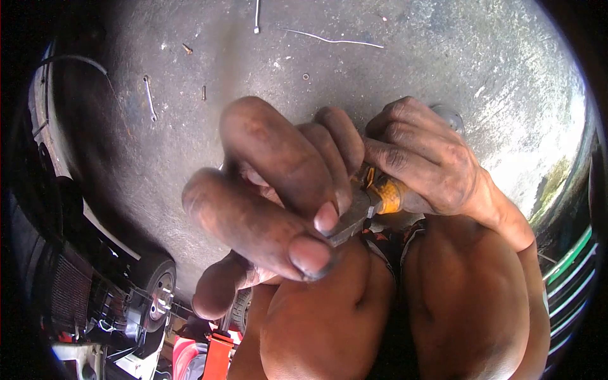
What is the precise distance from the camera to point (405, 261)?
307 mm

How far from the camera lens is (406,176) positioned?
0.106 meters

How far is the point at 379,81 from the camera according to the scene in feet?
1.026

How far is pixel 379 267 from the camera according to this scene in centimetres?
29.8

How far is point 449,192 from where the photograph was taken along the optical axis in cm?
9.9

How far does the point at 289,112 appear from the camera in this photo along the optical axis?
386 mm

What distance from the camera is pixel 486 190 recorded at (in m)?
0.133

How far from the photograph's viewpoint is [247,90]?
0.356 meters
